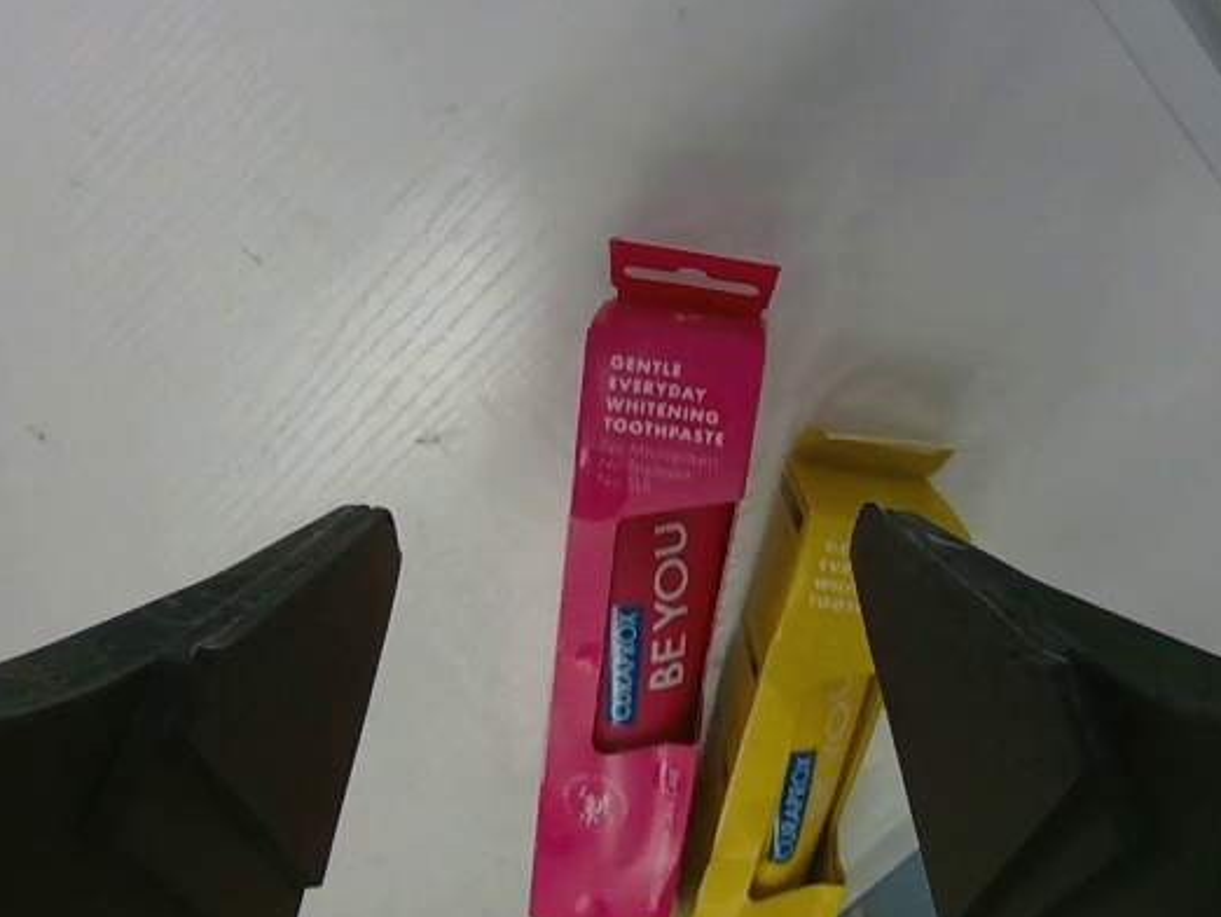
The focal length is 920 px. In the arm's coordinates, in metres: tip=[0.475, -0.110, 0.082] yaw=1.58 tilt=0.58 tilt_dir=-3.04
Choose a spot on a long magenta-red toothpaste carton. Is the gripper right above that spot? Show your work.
Long magenta-red toothpaste carton: pixel (674, 345)
Where the gripper would land: (622, 436)
Gap right in the image ≈ 0.010 m
Gap up in the image ≈ 0.019 m
Image right, in the arm's axes = (cos(yaw), sin(yaw)) = (cos(1.58), sin(1.58)) = (-0.009, 1.000)
Image up, in the arm's axes = (-sin(yaw), cos(yaw)) = (-1.000, -0.009)
Move = gap right × image right + gap up × image up = 0.010 × (-0.009, 1.000) + 0.019 × (-1.000, -0.009) = (-0.019, 0.010) m
Target = tip + move = (0.475, -0.110) + (-0.019, 0.010) = (0.456, -0.100) m
Length of the move = √((-0.019)² + 0.010²) = 0.021 m
Lined up (within 0.02 m)? 0.021 ≥ 0.02, so no
